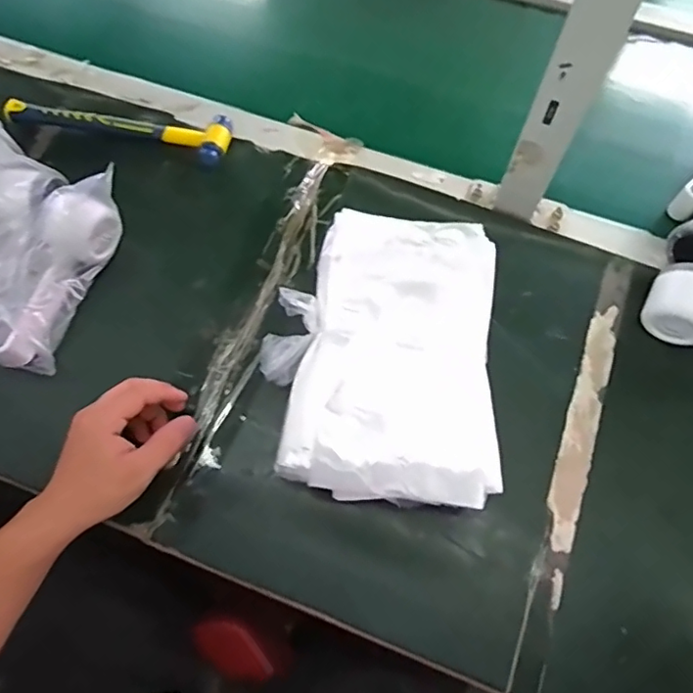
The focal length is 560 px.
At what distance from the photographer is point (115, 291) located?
539mm

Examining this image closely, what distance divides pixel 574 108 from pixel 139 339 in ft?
1.369

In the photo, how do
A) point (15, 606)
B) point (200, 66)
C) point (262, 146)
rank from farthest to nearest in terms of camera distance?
1. point (200, 66)
2. point (262, 146)
3. point (15, 606)

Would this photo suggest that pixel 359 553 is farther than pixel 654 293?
No

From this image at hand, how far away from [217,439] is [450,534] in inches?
8.38

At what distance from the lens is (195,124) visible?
60.7 cm

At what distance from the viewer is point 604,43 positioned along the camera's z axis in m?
0.383

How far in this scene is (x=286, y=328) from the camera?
51.4 centimetres

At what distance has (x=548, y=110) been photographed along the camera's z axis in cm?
44.0

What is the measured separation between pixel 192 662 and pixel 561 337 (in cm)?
48.8

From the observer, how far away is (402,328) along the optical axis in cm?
46.1

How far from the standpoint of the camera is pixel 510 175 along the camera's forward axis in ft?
1.695

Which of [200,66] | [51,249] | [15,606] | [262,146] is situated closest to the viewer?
[15,606]

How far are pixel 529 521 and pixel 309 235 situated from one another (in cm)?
33.1

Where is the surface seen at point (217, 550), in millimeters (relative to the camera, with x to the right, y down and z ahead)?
(-105, 166, 453)

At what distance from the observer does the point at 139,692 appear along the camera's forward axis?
1.780ft

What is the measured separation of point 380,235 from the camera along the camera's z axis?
0.486 metres

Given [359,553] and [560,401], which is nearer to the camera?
[359,553]

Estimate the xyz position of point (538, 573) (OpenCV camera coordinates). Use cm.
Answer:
(15.4, 18.2, 44.6)

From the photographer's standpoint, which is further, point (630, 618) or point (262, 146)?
point (262, 146)

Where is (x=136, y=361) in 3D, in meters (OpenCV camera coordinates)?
(-0.189, 0.014, 0.501)

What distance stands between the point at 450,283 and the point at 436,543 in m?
0.218

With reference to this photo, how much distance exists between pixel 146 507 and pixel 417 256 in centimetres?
31.2
